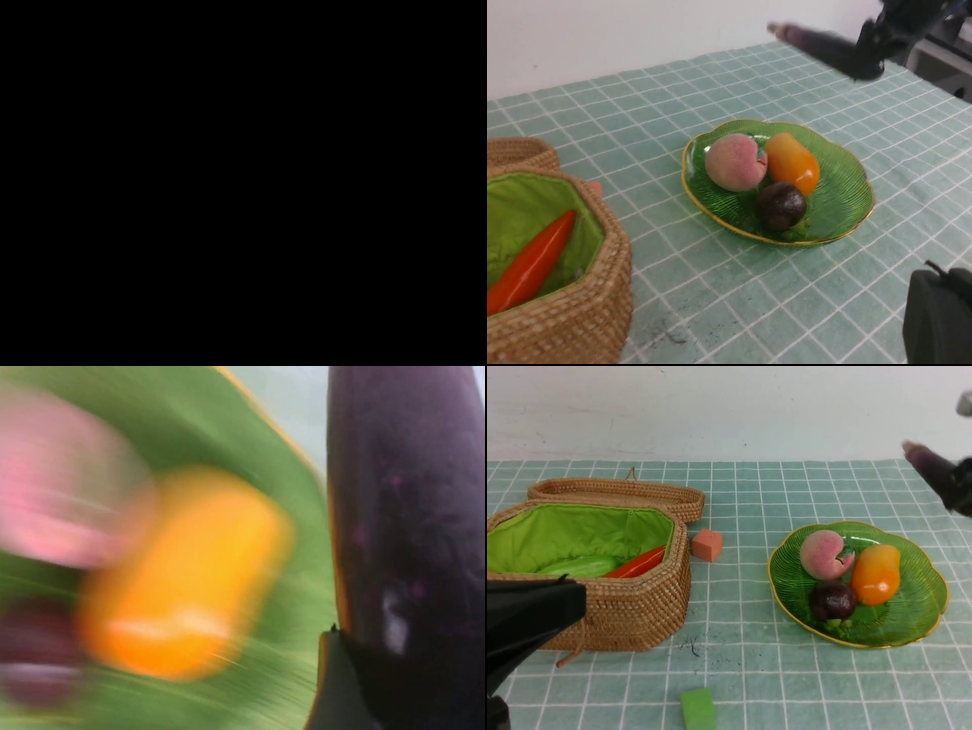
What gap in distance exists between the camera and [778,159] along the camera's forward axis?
0.566 meters

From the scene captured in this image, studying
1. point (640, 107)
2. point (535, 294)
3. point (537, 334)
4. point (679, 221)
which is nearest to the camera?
point (537, 334)

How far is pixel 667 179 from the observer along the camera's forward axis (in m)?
0.577

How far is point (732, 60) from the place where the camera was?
87.1cm

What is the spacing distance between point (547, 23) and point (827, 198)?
458 mm

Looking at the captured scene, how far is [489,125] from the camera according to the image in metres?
0.619

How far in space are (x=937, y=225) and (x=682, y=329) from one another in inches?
13.98

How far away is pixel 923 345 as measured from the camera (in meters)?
0.099

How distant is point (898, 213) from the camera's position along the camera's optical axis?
58.1 centimetres

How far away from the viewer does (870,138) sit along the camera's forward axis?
72.1 centimetres

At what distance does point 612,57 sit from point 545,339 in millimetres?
552

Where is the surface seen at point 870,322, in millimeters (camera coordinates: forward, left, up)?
(443, -140, -140)

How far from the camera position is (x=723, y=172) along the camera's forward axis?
21.55 inches

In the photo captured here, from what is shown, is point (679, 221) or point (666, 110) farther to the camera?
point (666, 110)

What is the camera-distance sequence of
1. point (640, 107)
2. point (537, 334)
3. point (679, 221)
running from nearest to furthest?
point (537, 334) → point (679, 221) → point (640, 107)

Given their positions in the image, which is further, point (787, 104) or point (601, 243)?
point (787, 104)

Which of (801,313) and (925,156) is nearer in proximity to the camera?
(801,313)

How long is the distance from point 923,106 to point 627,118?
540mm

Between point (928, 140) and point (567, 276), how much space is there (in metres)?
0.600

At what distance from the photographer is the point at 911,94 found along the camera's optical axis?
87.7 centimetres

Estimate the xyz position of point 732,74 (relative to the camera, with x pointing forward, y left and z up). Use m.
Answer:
(0.830, -0.005, 0.195)

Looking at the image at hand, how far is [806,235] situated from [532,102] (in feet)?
1.423

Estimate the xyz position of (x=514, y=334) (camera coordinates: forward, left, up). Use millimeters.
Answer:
(283, 127, -91)
